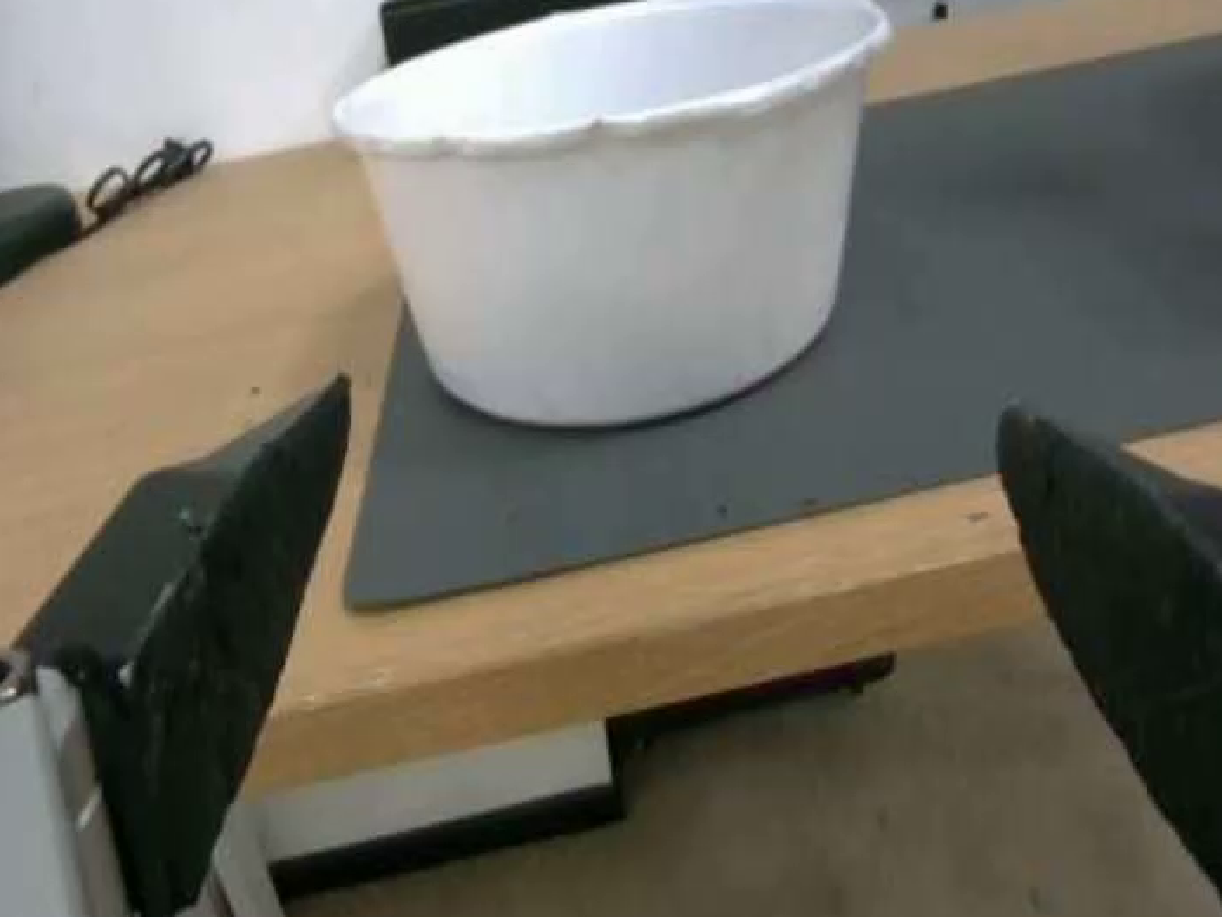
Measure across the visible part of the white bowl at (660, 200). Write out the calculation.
Physical size ≈ 17.5 cm
Edges: (400, 274), (855, 146)
Size in the image = sqrt((855 - 400)^2 + (274 - 146)^2) = 473 px
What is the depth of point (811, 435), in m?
0.297
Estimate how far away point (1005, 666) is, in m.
1.303
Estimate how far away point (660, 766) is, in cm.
125.0
